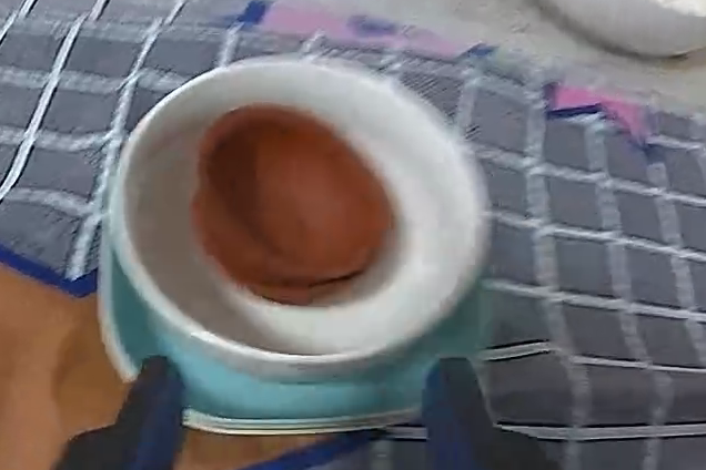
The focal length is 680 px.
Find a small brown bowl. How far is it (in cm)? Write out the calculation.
Pixel: (293, 214)
Opposite edges: (207, 129), (354, 276)
Span in pixels = sqrt((354 - 207)^2 + (276 - 129)^2) = 208 px
Real span ≈ 7.0 cm
Distance from the camera = focal length * real span / span in pixels = 680 * 7.0 / 208 = 22.9 cm
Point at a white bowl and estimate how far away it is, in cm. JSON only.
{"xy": [435, 254], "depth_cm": 23.2}
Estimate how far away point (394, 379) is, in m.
0.227
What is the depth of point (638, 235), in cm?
33.1
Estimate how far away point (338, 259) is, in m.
0.232
